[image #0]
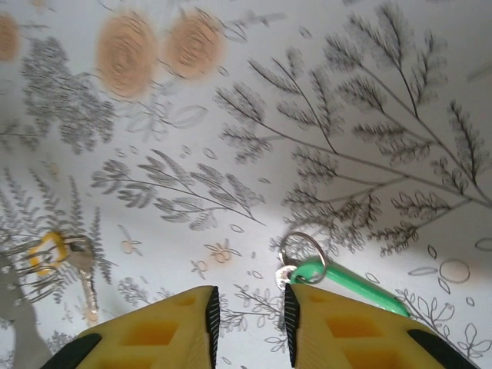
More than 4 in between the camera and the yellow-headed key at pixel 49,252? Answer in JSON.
{"value": true}
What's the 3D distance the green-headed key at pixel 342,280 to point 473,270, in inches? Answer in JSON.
{"value_in": 1.8}
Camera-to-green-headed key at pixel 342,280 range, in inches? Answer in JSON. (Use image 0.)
{"value_in": 4.8}
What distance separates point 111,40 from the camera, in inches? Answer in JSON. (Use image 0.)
{"value_in": 6.1}
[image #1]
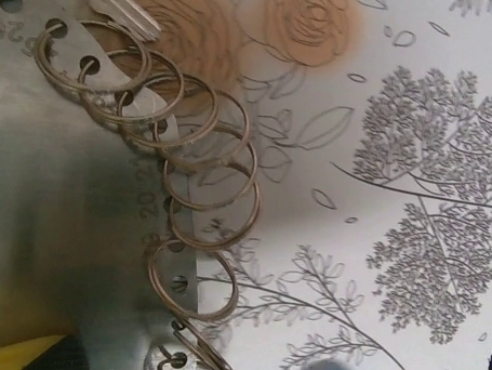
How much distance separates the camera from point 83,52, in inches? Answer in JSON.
{"value_in": 3.9}
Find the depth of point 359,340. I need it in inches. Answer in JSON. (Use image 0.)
{"value_in": 2.4}
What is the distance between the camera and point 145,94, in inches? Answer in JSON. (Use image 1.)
{"value_in": 4.1}
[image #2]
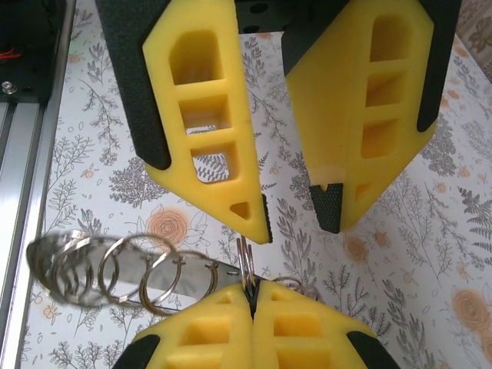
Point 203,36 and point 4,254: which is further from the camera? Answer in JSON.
{"value": "point 4,254"}
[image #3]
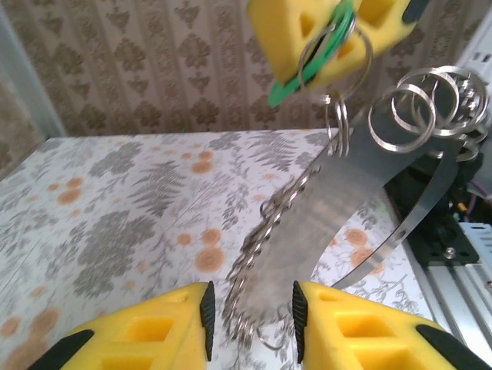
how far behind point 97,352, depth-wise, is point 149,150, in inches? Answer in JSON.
{"value_in": 22.4}
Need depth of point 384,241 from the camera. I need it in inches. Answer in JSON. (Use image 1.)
{"value_in": 5.0}
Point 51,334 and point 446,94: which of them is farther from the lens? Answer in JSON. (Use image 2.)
{"value": "point 446,94"}
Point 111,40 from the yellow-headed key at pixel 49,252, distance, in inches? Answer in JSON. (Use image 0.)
{"value_in": 6.0}
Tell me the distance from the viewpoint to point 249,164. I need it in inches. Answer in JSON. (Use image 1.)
{"value_in": 4.4}
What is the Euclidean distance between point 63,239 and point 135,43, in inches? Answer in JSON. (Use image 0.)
{"value_in": 5.4}
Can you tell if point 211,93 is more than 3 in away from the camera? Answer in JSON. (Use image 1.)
{"value": true}
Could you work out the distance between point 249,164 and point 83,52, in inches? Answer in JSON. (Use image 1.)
{"value_in": 1.9}
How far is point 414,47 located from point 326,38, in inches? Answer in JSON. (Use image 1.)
{"value_in": 1.3}
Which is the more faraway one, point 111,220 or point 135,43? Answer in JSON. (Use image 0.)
{"value": "point 111,220"}
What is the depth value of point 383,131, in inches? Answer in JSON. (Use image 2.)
{"value_in": 3.3}
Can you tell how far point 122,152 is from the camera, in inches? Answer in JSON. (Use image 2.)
{"value_in": 13.0}
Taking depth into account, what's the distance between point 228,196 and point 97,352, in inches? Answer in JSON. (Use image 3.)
{"value_in": 17.2}
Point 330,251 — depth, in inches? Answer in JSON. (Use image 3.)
{"value_in": 15.5}
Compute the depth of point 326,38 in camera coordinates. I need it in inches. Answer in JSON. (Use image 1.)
{"value_in": 4.7}
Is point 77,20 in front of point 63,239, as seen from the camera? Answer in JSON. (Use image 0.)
{"value": true}
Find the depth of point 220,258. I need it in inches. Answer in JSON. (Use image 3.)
{"value_in": 15.7}
